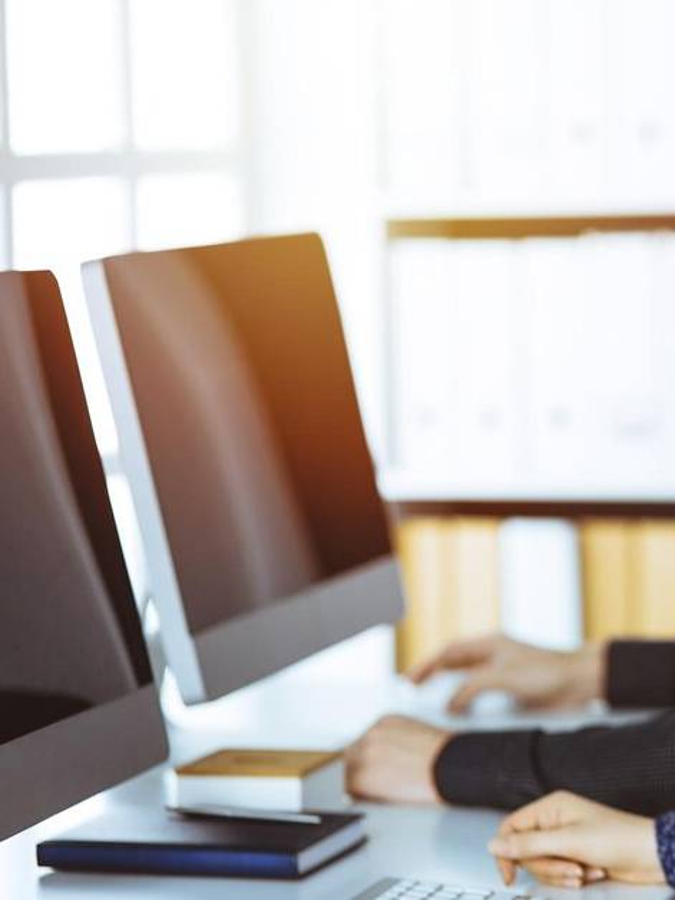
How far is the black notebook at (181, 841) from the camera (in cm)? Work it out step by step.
Endpoints: (43, 841), (355, 847)
Real span: about 23.1 cm
Span in pixels = sqrt((355 - 43)^2 + (847 - 841)^2) = 312 px
Focal length: about 3180 px
Depth = focal length * real span / span in pixels = 3180 * 23.1 / 312 = 235.4 cm
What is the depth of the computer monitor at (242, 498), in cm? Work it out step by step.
Endpoints: (186, 247), (280, 672)
Real span: about 34.4 cm
Span in pixels = sqrt((280 - 186)^2 + (672 - 247)^2) = 435 px
Depth = focal length * real span / span in pixels = 3180 * 34.4 / 435 = 251.5 cm
